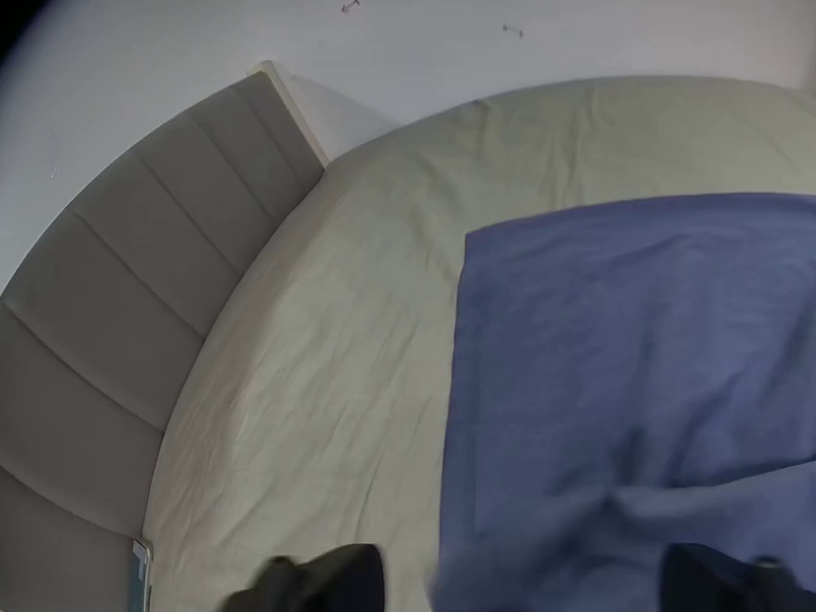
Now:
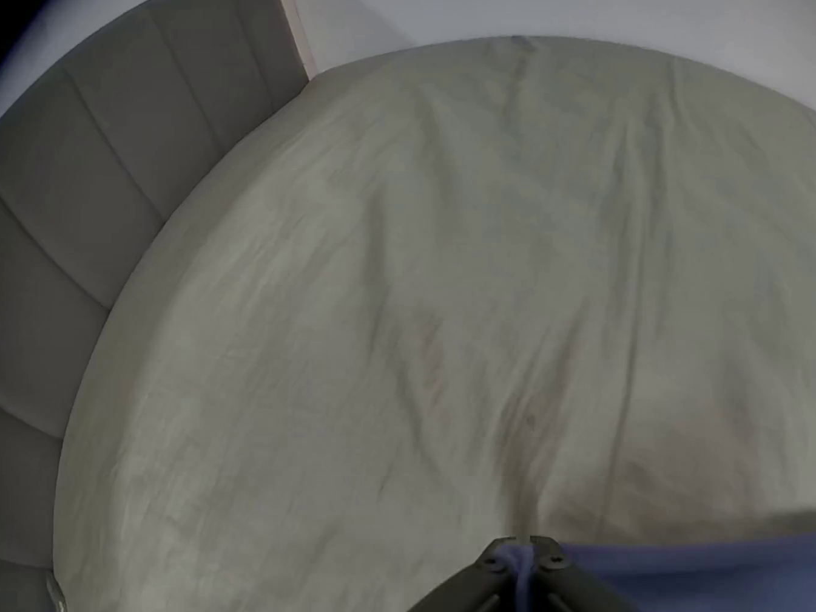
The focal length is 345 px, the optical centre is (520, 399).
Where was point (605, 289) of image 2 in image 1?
[547, 214]
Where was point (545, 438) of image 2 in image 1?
[525, 273]
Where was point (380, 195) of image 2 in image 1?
[414, 213]
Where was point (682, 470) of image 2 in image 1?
[604, 268]
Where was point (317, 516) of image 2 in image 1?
[405, 344]
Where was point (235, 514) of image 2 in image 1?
[347, 370]
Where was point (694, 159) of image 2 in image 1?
[600, 143]
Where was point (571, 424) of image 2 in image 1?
[537, 265]
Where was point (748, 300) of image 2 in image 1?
[637, 196]
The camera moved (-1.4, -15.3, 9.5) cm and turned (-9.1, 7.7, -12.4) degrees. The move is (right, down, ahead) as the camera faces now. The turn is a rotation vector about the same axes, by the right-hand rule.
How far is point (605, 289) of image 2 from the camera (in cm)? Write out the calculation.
Same point in image 1: (547, 214)
Lens distortion: too large to triangulate
Depth by eye ≈ 16.7 cm
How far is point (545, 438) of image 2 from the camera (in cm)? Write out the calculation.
Same point in image 1: (525, 273)
Lens distortion: small
Corrected for the turn = (525, 273) rotated by (9.1, -7.7, 12.4) degrees = (513, 206)
Disparity in y = 206 − 438 = -232 px
Pixels from centre = 206 − 399 = -193 px
Depth = (focal length × move down − pixels from centre × move ahead) / disparity = (345 × (-15.3) − (-193) × 9.5) / (-232) = (-5278.5 − (-1833.5)) / (-232) = -3445 / (-232) = 14.8 cm
